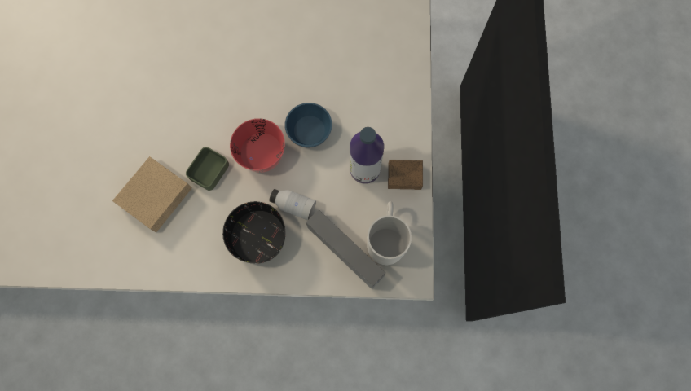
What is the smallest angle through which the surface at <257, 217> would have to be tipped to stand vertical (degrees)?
90
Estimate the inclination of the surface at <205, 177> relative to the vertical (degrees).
90
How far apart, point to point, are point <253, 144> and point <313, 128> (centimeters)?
14.1
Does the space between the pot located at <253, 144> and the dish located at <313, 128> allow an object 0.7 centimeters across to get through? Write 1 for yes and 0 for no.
1
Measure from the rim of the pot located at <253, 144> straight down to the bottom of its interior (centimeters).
5.1
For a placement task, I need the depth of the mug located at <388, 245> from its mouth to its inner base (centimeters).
10.2
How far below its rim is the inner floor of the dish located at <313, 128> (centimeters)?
3.4
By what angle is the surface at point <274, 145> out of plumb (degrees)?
89
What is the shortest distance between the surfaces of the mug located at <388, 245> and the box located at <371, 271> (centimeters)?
0.7
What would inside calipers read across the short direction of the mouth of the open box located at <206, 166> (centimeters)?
6.0
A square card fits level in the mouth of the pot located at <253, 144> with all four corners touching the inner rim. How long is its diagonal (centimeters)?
11.5
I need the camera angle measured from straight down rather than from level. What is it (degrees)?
15
